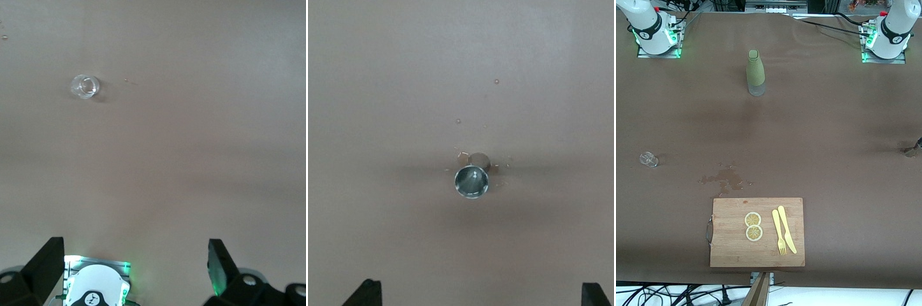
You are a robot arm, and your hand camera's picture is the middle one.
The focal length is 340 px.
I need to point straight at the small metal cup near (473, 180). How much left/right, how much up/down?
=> 37 mm to the left; 0 mm up
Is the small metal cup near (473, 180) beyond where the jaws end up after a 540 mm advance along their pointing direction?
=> no
